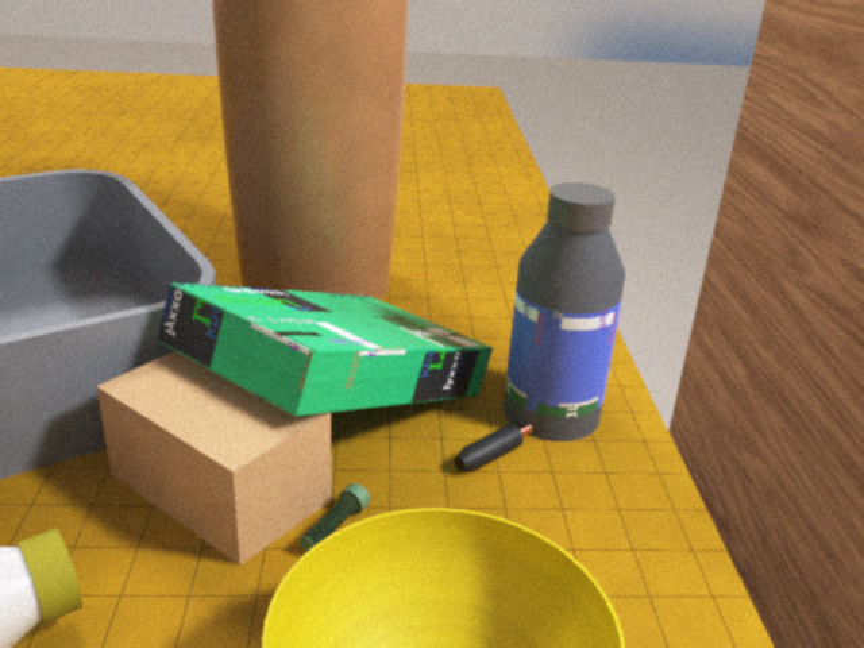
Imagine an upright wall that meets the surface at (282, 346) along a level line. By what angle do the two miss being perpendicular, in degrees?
66
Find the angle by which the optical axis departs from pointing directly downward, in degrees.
61
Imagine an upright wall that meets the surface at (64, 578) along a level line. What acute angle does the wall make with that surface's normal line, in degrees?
58
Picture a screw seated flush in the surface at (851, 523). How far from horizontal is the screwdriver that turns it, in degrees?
0
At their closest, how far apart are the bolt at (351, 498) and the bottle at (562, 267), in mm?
96
